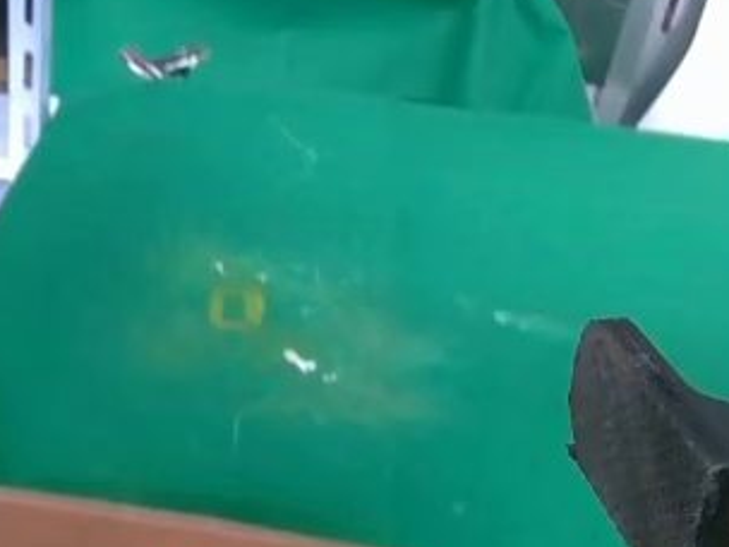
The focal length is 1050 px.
Prompt: How long would a straight line from point x=540, y=5 to point x=533, y=171 be?
(a) 558 millimetres
(b) 1105 millimetres
Response: a

Prompt: Distance from point x=111, y=483 to point x=34, y=89?
(a) 937 millimetres
(b) 358 millimetres
(c) 579 millimetres
(d) 221 millimetres
Response: b

Prompt: Of point x=533, y=171 and point x=622, y=92, which sits deeper in the scene?
(a) point x=622, y=92
(b) point x=533, y=171
Response: a

Prompt: How far from point x=715, y=176 is point x=411, y=80?
(a) 1225 millimetres
(b) 293 millimetres
(c) 599 millimetres
Response: c

Prompt: Which is closer: point x=34, y=89, point x=540, y=5?
(a) point x=34, y=89
(b) point x=540, y=5
Response: a

Prompt: Of point x=411, y=80 and point x=111, y=483, which lies nearer to the camera?
(a) point x=111, y=483
(b) point x=411, y=80
Response: a

Prompt: What's the distance from my viewpoint to point x=715, y=176?
(a) 796 millimetres
(b) 545 millimetres
Response: a

